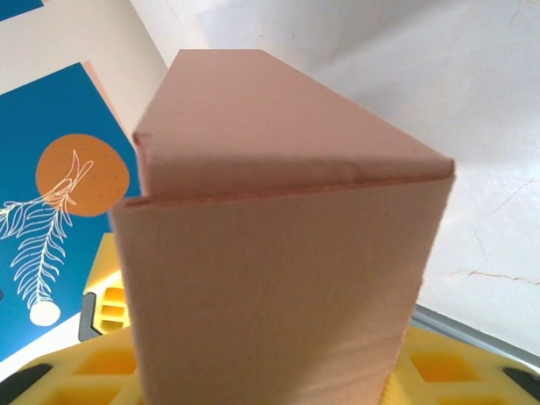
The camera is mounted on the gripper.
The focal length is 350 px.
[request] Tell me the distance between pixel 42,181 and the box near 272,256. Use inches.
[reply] Roughly 28.9 in
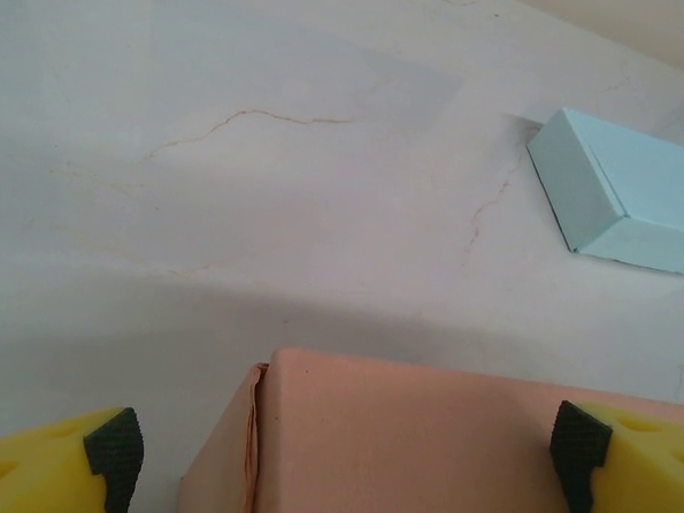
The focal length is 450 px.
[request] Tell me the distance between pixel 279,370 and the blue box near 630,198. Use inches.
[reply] Roughly 11.5 in
